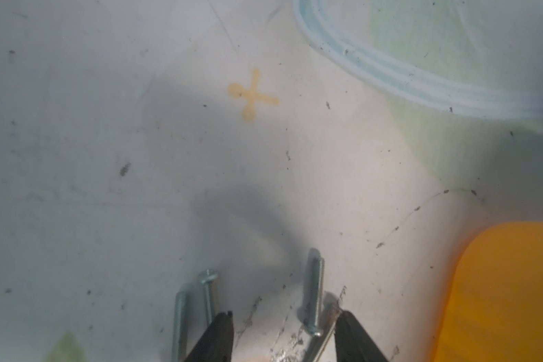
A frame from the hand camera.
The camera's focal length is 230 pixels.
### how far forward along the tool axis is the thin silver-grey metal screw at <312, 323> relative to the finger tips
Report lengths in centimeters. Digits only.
1.0

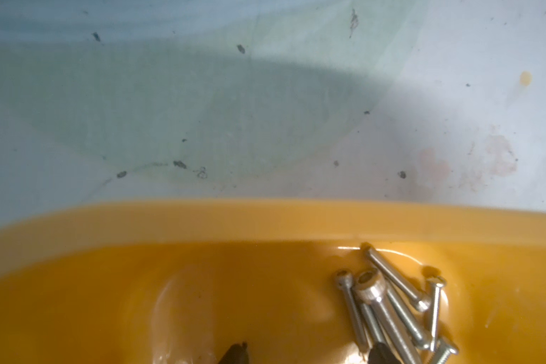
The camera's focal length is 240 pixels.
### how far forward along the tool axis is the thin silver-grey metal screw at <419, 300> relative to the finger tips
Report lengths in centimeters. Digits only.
1.1

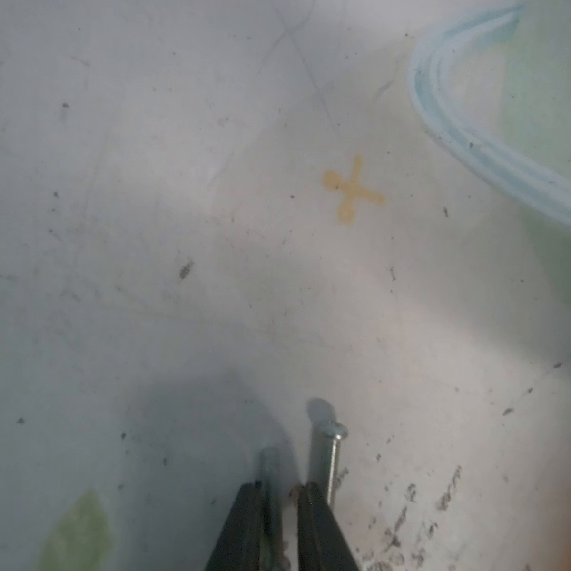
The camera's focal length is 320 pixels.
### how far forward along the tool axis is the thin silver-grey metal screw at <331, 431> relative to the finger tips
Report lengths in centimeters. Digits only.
1.3

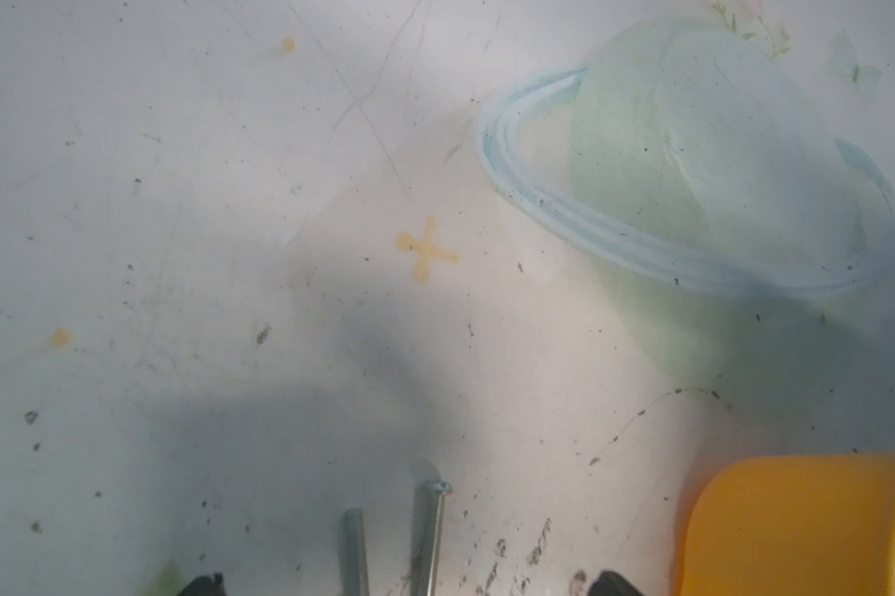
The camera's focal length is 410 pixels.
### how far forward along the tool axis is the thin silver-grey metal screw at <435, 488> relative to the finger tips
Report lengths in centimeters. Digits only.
3.8

